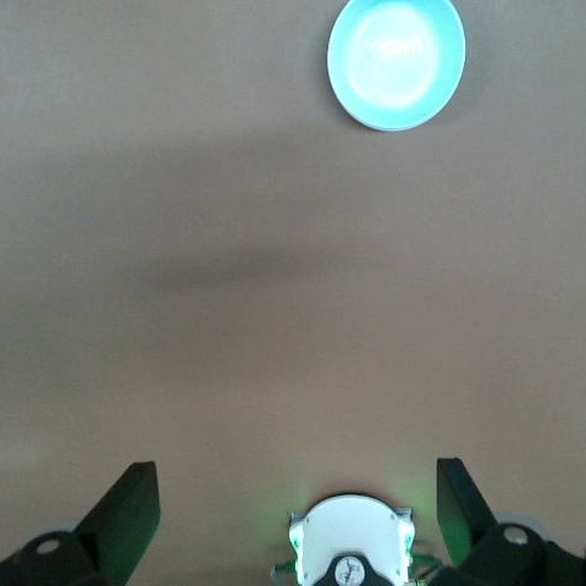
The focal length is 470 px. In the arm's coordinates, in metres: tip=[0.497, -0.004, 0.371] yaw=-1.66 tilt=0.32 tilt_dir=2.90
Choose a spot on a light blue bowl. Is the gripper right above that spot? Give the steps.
Light blue bowl: at (394, 60)
Where the gripper would land: (331, 205)
Gap right in the picture ~ 0.060 m
Gap up in the picture ~ 0.139 m
Picture right, in the arm's axes = (cos(yaw), sin(yaw)) = (cos(-1.66), sin(-1.66)) = (-0.089, -0.996)
Picture up, in the arm's axes = (-sin(yaw), cos(yaw)) = (0.996, -0.089)
Move = gap right * picture right + gap up * picture up = 0.060 * (-0.089, -0.996) + 0.139 * (0.996, -0.089) = (0.133, -0.072) m
New position = tip + move = (0.497, -0.004) + (0.133, -0.072) = (0.630, -0.076) m
Distance to move = sqrt(0.133**2 + (-0.072)**2) = 0.151 m
Lined up (within 0.02 m)? 0.151 >= 0.02, so no
